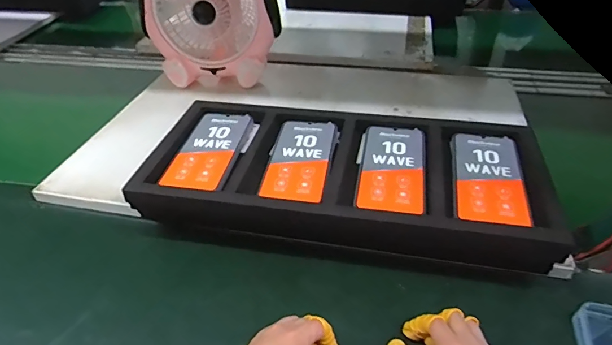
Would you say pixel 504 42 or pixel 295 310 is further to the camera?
pixel 504 42

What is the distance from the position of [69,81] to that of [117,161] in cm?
47.4

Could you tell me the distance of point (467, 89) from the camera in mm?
781

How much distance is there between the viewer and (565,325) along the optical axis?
1.389 ft

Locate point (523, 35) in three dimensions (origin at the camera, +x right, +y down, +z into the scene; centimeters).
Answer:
(62.9, -39.6, 122.5)

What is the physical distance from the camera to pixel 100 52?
1.031 meters

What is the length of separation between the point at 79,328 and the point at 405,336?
34.7 cm

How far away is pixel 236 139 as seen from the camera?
58.6 centimetres

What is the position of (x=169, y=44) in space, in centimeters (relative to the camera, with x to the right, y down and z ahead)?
(-25.7, -23.9, 79.3)

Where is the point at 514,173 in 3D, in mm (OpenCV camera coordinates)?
(249, 1, 505)

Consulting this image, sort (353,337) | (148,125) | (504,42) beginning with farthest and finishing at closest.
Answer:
(504,42) > (148,125) > (353,337)

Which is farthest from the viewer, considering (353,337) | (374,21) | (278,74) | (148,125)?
(374,21)

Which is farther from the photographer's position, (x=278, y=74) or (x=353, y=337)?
(x=278, y=74)

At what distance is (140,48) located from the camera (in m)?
1.019

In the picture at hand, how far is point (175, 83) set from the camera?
81.5cm

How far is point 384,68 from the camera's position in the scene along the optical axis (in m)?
0.877

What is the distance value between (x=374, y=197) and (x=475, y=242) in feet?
0.379

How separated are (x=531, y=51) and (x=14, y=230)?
131.6 centimetres

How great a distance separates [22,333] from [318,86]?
60.6 cm

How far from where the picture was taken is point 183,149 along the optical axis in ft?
1.875

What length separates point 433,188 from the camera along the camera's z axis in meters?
0.488

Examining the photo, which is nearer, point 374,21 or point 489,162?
point 489,162

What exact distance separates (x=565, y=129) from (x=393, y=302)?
1.522 feet
